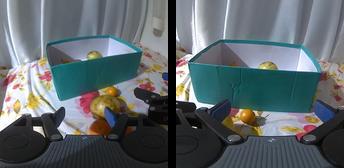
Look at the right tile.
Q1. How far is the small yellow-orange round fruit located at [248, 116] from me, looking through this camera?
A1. 23.2 centimetres.

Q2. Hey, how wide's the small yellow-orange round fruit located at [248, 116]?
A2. 3.3 centimetres.

